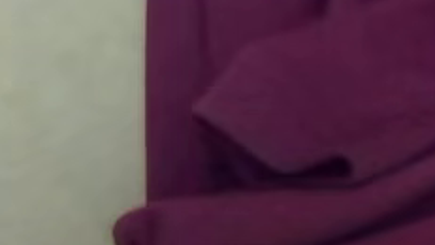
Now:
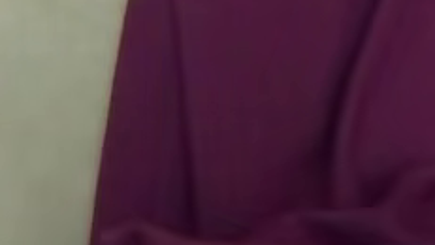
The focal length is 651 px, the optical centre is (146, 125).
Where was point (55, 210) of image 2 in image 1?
[24, 130]
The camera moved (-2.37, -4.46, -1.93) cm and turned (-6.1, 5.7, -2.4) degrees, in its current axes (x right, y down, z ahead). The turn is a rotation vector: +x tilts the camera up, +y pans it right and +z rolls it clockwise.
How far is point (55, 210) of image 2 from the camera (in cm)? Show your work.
Match in image 1: (24, 130)
Lens distortion: small
Corrected for the turn = (24, 130) rotated by (6.1, -5.7, 2.4) degrees = (-44, 53)
Disparity in y = 53 - 210 = -157 px
Pixels from centre = 53 - 125 = -72 px
Depth = (focal length · move down - pixels from centre · move ahead) / disparity = (651 · (-4.46) - (-72) · (-1.93)) / (-157) = (-2903.46 - 138.96) / (-157) = -3042.42 / (-157) = 19.4 cm
